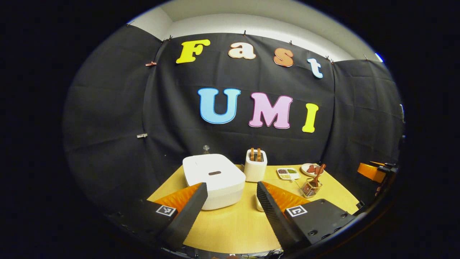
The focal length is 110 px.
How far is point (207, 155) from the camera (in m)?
0.61
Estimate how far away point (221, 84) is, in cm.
82.4
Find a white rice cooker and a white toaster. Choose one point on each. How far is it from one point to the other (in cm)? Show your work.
White rice cooker: at (214, 180), depth ≈ 38.1 cm
White toaster: at (255, 165), depth ≈ 59.8 cm
Gap in the image plane ≈ 19.7 cm
Depth gap = 59.8 − 38.1 = 21.7 cm
Straight-line distance = √(gap in the image plane² + depth gap²) = √(19.7² + 21.7²) = 29.3 cm
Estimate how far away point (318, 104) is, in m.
0.77
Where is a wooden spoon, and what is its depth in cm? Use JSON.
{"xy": [318, 174], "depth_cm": 42.9}
